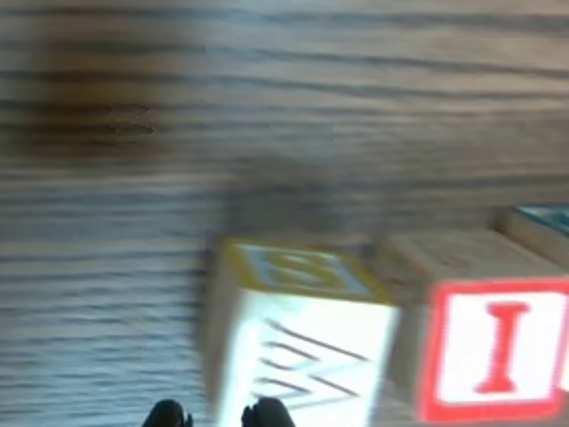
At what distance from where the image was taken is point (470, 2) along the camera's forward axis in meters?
0.139

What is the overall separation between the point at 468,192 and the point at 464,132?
0.045ft

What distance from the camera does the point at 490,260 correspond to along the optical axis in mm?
134

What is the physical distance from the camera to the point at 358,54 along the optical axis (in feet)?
0.447

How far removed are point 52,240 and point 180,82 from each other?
0.139ft

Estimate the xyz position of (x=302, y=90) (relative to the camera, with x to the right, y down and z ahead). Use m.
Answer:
(0.003, -0.025, 0.136)

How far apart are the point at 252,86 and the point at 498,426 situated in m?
0.107

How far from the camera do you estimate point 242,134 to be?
135 mm

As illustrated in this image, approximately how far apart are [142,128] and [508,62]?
0.260 ft

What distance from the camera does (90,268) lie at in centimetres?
13.6

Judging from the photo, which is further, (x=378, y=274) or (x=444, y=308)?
(x=378, y=274)

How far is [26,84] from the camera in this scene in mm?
123

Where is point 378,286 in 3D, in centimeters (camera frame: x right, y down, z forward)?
(1.8, 1.4, 13.1)

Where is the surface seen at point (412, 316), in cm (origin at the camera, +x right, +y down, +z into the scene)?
(2.4, 2.0, 12.9)

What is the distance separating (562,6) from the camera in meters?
0.144

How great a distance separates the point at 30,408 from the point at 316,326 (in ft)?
0.233

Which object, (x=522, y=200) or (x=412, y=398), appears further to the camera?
(x=522, y=200)

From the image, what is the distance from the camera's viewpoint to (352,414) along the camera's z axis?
0.409 ft

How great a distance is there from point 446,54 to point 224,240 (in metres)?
0.061

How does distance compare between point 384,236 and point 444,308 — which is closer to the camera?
point 444,308

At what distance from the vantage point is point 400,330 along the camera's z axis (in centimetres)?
13.6
